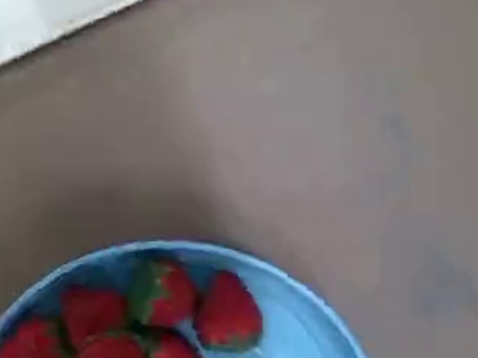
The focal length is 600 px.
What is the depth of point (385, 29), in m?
0.265
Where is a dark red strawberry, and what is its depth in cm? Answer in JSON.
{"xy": [94, 312], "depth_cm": 26.5}
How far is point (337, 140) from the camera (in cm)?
27.4
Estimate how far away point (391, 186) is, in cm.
27.6
